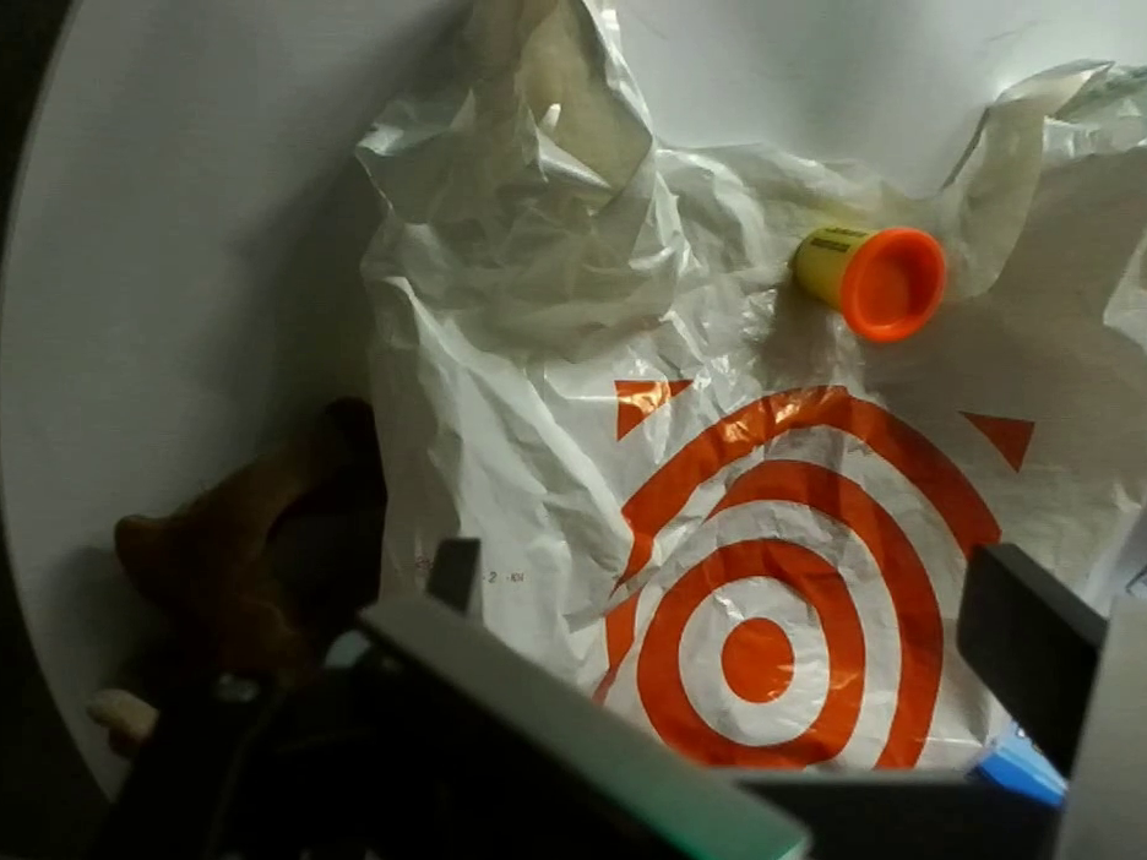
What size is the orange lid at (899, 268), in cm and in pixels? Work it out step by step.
True size ≈ 5.2 cm
Edge pixels: (865, 338), (919, 230)
Apparent size = √((919 - 865)² + (338 - 230)²) = 121 px
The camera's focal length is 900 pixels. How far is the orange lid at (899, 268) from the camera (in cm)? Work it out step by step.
Distance = focal length · true size / apparent size = 900 · 5.2 / 121 = 38.7 cm
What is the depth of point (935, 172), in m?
0.446
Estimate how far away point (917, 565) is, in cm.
47.8
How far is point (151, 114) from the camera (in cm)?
33.7
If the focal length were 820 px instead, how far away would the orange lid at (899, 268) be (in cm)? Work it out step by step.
Distance = focal length · true size / apparent size = 820 · 5.2 / 121 = 35.2 cm
